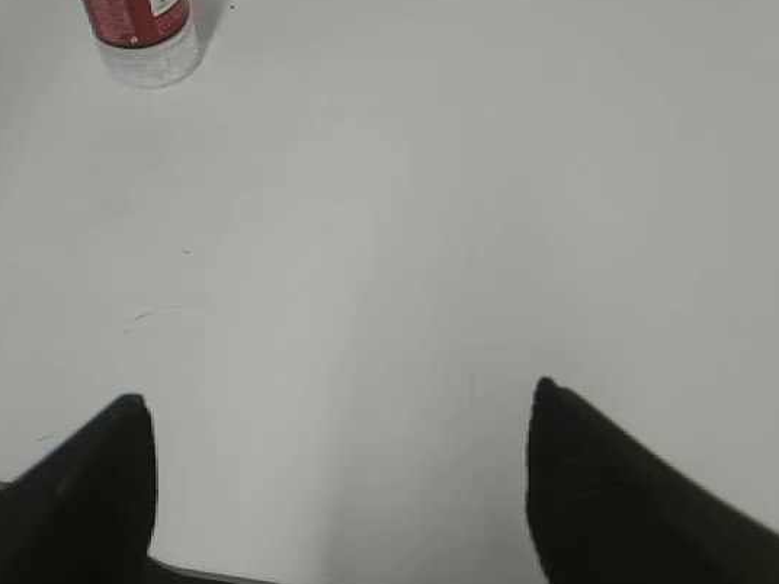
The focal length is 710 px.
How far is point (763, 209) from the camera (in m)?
0.404
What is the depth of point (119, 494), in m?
0.103
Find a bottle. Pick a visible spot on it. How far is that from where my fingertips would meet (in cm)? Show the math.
Where the fingertips would meet: at (340, 438), depth: about 12.1 cm
Bottle: at (138, 13), depth: about 42.0 cm
Ahead = object depth - fingertip depth = 42.0 - 12.1 = 29.9 cm
Right of the fingertips: about -12.1 cm
Down from the fingertips: about -18.6 cm
Distance = sqrt(ahead^2 + right^2 + down^2) = sqrt(29.9^2 + (-12.1)^2 + (-18.6)^2) = 37.2 cm
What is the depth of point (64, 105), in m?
0.465
